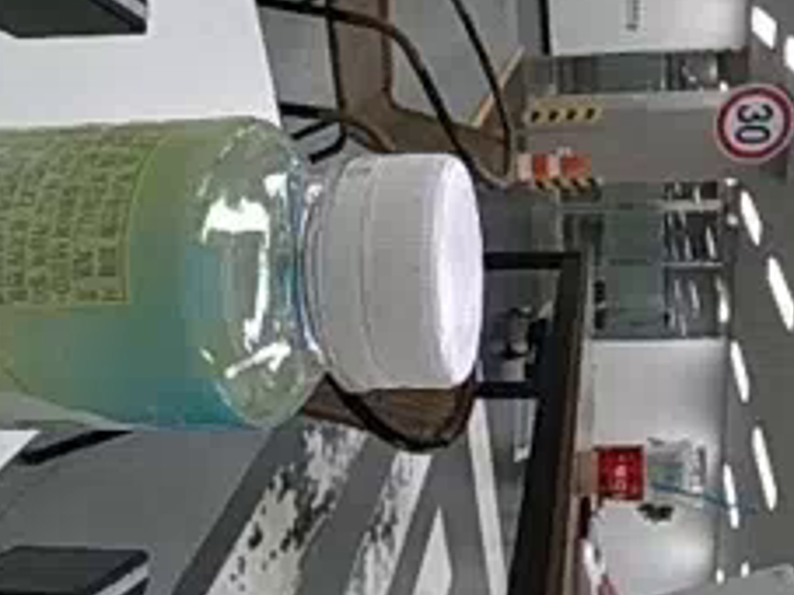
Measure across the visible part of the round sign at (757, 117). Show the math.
True size: about 44.9 cm
Opposite edges: (757, 85), (757, 162)
Apparent size = 162 - 85 = 77 px
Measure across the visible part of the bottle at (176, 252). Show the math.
True size: about 4.9 cm
Opposite edges: (176, 124), (176, 428)
Apparent size = 428 - 124 = 304 px
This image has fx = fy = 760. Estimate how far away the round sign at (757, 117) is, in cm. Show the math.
Distance = focal length * true size / apparent size = 760 * 44.9 / 77 = 443.2 cm
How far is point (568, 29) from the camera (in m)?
9.94
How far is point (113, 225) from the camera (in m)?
0.11
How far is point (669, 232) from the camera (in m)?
9.93
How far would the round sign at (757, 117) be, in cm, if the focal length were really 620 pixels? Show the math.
Distance = focal length * true size / apparent size = 620 * 44.9 / 77 = 361.5 cm
